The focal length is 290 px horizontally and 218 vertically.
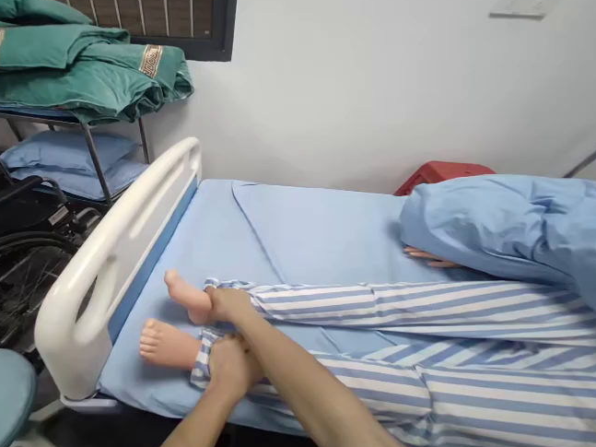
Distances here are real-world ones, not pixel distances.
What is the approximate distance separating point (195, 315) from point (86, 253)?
27.9 centimetres

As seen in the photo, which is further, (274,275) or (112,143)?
(112,143)

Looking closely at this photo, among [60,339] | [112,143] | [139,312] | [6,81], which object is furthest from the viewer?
[112,143]

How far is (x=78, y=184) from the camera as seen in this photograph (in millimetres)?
1074

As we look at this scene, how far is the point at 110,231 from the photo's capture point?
402 millimetres

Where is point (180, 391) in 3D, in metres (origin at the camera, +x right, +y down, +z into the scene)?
(-0.195, 0.369, 0.456)

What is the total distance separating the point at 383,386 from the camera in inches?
19.98

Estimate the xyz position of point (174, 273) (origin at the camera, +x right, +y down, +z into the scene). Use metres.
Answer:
(-0.214, 0.116, 0.468)

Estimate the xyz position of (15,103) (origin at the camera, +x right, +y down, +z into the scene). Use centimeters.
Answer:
(-95.5, -55.0, 74.8)

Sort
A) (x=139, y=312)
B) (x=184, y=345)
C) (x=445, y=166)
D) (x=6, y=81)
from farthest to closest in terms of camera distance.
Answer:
(x=445, y=166) → (x=6, y=81) → (x=139, y=312) → (x=184, y=345)

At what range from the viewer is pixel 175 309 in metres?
0.589

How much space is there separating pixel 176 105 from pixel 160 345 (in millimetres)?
1329

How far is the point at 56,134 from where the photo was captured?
1.011m

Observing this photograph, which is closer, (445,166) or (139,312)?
(139,312)

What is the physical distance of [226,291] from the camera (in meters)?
0.527

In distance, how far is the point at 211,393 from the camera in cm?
38.1

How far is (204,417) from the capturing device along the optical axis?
34.3cm

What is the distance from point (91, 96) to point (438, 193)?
1.002 metres

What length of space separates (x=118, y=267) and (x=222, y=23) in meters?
1.268

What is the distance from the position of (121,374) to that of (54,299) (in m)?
0.253

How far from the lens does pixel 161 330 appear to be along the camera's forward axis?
40.3cm

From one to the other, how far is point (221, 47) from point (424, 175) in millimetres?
1195
